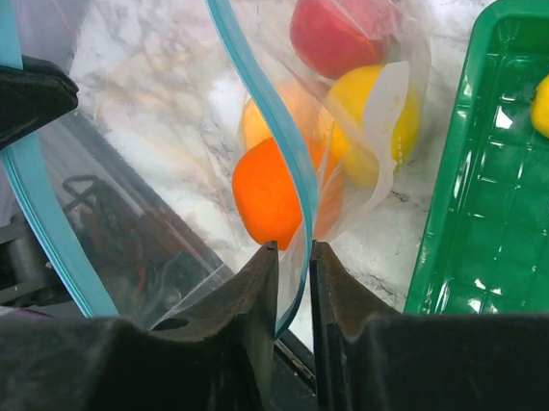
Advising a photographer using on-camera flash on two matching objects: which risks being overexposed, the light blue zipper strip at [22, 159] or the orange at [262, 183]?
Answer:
the light blue zipper strip
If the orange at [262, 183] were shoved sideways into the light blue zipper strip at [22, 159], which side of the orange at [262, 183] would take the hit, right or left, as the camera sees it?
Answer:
left
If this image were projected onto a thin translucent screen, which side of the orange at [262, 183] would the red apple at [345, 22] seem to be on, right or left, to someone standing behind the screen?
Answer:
left
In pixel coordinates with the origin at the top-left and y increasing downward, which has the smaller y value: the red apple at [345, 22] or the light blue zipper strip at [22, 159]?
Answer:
the red apple
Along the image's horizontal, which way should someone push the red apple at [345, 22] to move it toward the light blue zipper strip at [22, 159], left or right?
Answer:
left
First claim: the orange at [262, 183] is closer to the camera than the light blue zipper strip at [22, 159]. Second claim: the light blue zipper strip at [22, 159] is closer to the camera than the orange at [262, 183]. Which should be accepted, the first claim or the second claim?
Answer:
the second claim
